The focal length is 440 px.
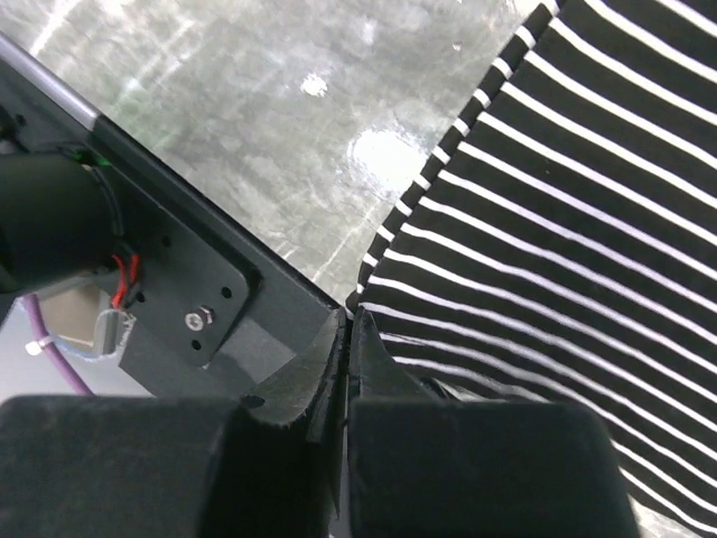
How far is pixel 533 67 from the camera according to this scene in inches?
6.02

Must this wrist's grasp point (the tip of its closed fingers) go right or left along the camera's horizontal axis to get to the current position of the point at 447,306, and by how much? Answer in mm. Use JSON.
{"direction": "right", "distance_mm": 39}

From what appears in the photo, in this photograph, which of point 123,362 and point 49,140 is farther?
point 123,362

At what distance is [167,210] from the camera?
214 millimetres

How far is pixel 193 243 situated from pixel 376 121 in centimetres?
10.7

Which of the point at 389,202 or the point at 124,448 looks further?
the point at 389,202

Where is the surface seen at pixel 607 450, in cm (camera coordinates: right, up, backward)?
(1.8, -1.3, -3.2)

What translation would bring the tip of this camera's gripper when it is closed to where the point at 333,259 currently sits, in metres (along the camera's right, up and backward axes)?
(-0.011, 0.022, -0.055)

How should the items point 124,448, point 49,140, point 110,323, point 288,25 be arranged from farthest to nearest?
point 110,323
point 49,140
point 288,25
point 124,448

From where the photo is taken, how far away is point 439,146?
0.172m

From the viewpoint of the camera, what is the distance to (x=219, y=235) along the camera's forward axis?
21.9 centimetres

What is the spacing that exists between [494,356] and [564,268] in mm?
47

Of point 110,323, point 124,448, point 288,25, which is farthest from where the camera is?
point 110,323

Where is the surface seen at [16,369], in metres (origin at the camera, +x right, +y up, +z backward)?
(-0.248, -0.072, -0.308)

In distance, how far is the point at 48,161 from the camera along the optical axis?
19.9 centimetres

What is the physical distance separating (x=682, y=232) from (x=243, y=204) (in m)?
0.181

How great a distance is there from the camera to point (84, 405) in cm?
3.4

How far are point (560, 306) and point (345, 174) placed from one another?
0.103 m

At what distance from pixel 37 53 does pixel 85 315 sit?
14.5 centimetres

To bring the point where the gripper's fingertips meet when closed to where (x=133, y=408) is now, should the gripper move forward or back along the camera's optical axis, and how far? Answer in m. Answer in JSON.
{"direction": "back", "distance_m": 0.115}

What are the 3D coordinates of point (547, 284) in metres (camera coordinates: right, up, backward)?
(0.070, -0.007, -0.172)

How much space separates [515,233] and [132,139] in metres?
0.191

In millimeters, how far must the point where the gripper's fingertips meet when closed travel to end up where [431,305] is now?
50

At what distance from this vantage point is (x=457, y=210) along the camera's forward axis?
0.173 meters

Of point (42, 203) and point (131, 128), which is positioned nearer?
point (42, 203)

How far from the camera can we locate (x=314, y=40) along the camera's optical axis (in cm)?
17.6

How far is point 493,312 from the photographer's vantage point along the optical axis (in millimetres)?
182
